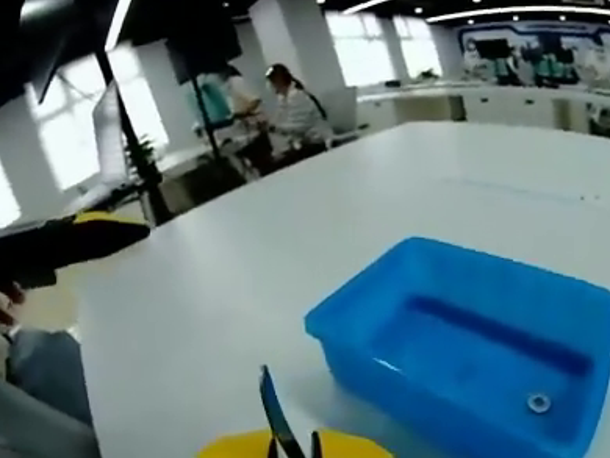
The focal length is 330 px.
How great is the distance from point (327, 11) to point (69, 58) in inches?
150.78

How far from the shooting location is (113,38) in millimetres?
2942

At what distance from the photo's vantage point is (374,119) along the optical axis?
10.301ft

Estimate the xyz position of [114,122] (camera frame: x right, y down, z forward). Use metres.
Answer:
(-0.421, -0.254, 0.631)

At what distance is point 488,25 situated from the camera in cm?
453.0

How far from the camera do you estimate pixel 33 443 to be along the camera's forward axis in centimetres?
13.1

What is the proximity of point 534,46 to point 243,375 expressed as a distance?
5.887 metres

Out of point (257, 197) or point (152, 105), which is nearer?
point (257, 197)

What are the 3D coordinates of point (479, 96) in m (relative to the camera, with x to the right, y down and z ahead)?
(1.403, -1.116, 2.261)

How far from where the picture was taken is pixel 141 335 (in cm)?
30.1

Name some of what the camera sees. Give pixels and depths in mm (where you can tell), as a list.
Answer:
- container [468, 357]: 187 mm
- tweezers [280, 438]

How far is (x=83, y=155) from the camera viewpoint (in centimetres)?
331.8

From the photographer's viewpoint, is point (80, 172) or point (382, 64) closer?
point (80, 172)

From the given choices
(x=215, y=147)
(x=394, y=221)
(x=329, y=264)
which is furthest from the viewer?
(x=215, y=147)

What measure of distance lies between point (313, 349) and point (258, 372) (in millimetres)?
45

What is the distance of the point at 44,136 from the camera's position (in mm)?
2976

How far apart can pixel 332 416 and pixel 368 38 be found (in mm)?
5984

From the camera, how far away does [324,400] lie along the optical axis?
0.620 ft
